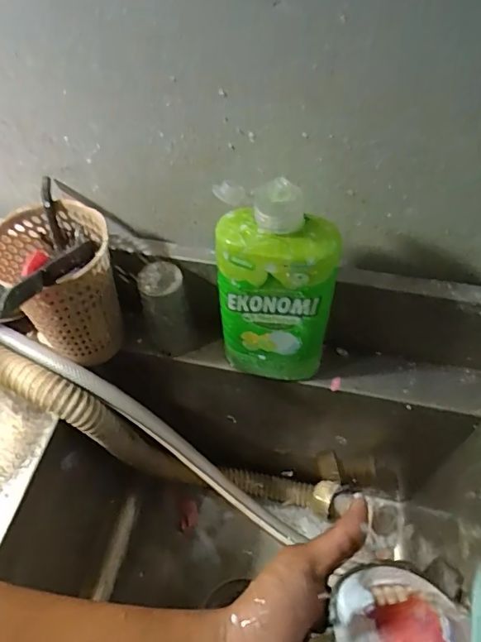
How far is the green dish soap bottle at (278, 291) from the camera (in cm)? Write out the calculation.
Edge pixels: (280, 177), (280, 380)
Physical size ≈ 17.1 cm
Size in the image = 380 − 177 = 203 px
Focal length ≈ 490 px
Depth = focal length × physical size / size in the image = 490 × 17.1 / 203 = 41.3 cm
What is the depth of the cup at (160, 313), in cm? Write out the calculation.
Edge pixels: (156, 260), (173, 355)
Physical size ≈ 9.5 cm
Size in the image = √((173 − 156)² + (355 − 260)²) = 97 px
Depth = focal length × physical size / size in the image = 490 × 9.5 / 97 = 48.0 cm
